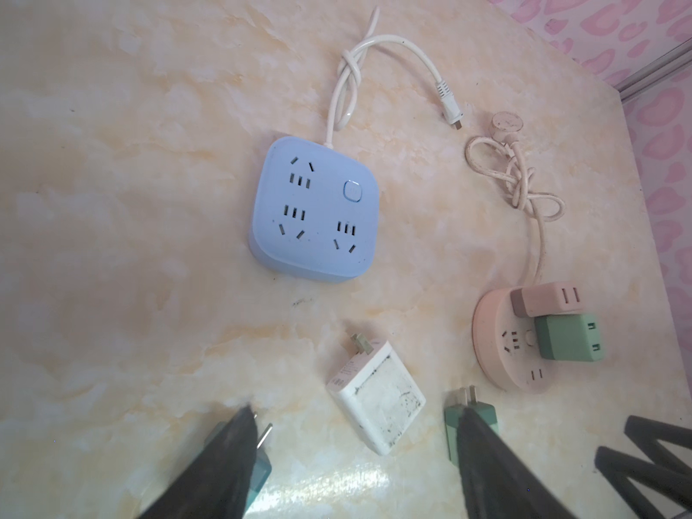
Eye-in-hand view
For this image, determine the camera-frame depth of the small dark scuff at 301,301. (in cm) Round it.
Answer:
That's 23 centimetres.
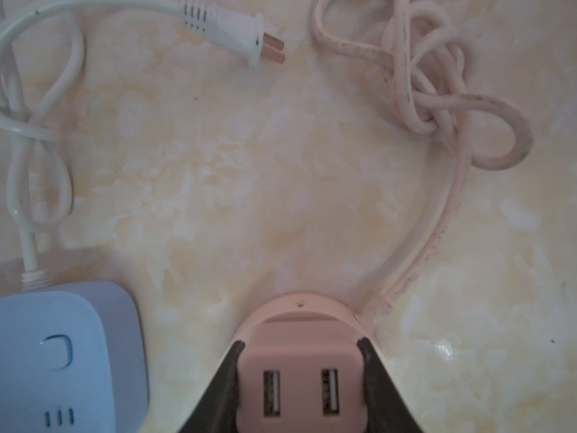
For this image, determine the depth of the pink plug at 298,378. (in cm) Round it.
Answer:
That's 8 centimetres.
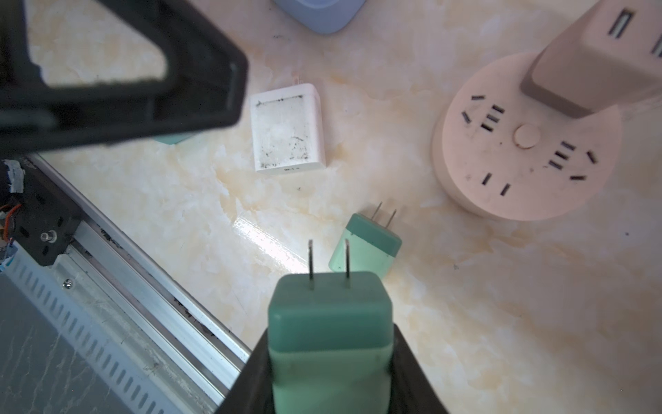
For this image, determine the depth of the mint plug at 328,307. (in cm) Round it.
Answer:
That's 7 centimetres.
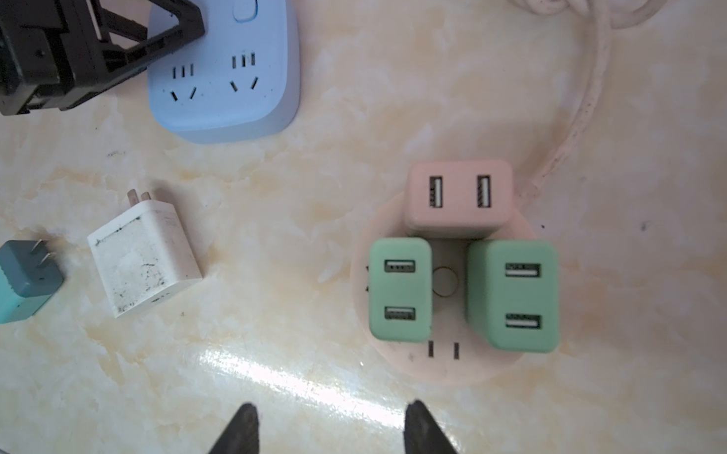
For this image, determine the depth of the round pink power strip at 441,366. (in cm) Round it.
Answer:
That's 18 centimetres.
